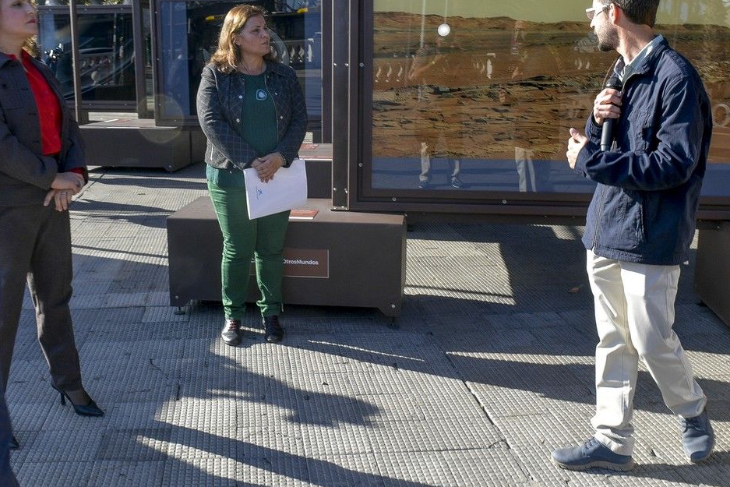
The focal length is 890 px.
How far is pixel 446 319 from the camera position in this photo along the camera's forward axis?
5734 millimetres

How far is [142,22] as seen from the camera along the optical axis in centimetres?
1266

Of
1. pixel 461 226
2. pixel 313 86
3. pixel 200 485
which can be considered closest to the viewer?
pixel 200 485

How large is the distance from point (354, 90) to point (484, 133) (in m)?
0.86

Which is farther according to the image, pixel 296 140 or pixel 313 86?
pixel 313 86

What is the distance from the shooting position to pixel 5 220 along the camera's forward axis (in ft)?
12.1

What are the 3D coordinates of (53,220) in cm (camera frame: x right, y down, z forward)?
(-139, -10, 389)

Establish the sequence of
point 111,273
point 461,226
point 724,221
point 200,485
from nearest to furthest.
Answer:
point 200,485, point 724,221, point 111,273, point 461,226

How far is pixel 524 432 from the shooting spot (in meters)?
4.08

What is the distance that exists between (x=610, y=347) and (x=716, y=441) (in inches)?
31.3

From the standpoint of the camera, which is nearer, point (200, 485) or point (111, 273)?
point (200, 485)

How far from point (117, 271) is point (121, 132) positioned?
5465 millimetres

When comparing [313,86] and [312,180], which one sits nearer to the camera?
[312,180]

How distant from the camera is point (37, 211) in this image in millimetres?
3785

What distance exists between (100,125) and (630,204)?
32.7 ft

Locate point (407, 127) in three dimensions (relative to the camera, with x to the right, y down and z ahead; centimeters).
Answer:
(26, -73, 560)

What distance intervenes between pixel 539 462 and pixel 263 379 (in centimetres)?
156

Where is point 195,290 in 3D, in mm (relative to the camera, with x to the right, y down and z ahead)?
(-1085, 299, 5618)

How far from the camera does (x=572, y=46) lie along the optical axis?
18.0 feet

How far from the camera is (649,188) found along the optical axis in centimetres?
332

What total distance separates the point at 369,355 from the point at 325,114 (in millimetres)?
4182

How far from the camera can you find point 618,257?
350 cm

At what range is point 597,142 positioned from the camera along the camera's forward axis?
359 cm
